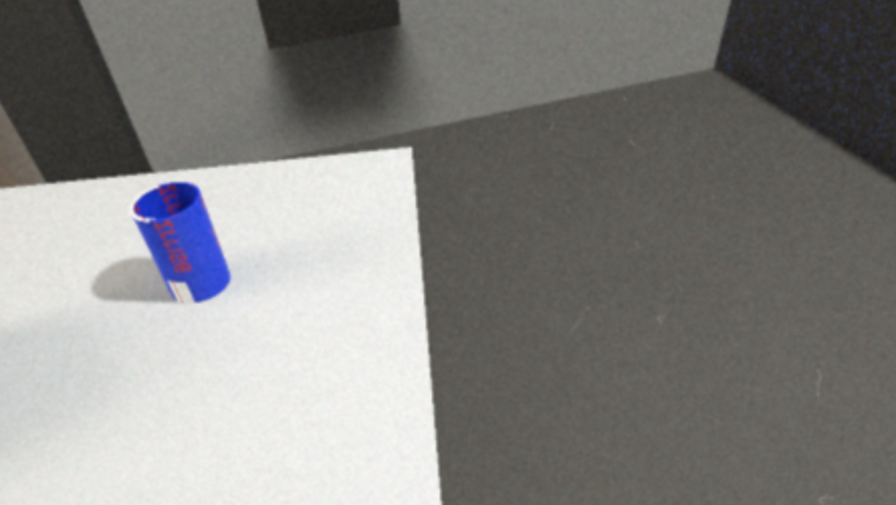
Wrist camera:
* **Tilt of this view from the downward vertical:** 51°
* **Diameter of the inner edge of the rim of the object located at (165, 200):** 1.1 inches
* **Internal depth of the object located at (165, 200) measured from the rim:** 1.8 inches
